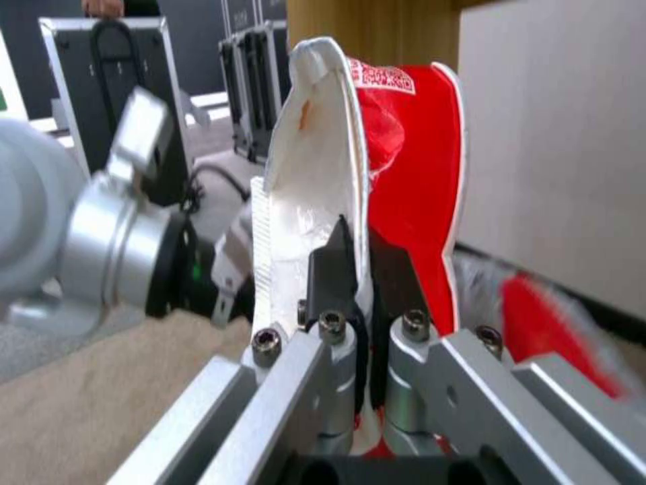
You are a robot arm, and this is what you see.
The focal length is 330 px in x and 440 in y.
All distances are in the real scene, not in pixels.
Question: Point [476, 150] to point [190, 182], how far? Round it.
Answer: 138 centimeters

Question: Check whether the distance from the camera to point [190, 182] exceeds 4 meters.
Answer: No

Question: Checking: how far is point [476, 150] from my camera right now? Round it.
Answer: 101 centimeters

